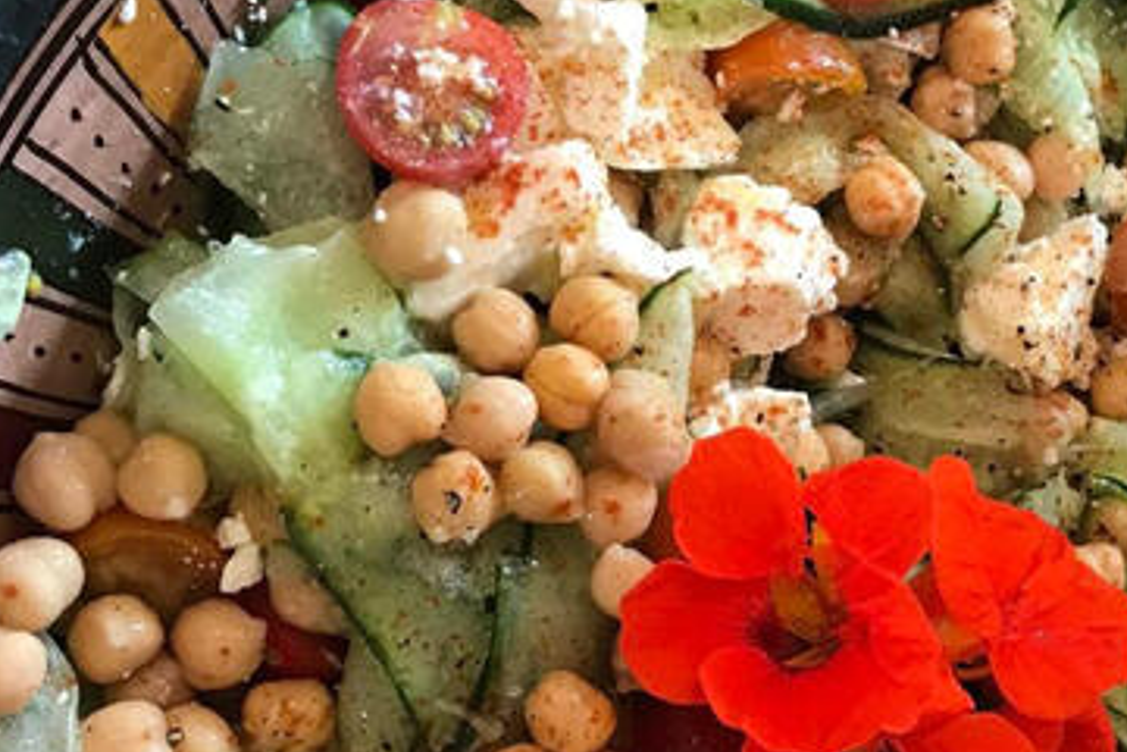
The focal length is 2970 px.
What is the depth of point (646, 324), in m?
0.43
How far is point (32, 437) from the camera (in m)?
0.41
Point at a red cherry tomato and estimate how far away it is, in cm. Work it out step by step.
Pixel: (430, 89)
Edge pixels: (352, 23), (505, 148)
Size in the image = √((505 - 352)² + (148 - 23)²) = 198 px
True size ≈ 2.8 cm
Distance = focal length · true size / size in the image = 2970 · 2.8 / 198 = 42.0 cm
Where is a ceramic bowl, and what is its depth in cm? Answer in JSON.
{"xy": [98, 180], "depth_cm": 40.7}
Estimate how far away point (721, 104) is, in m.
0.44
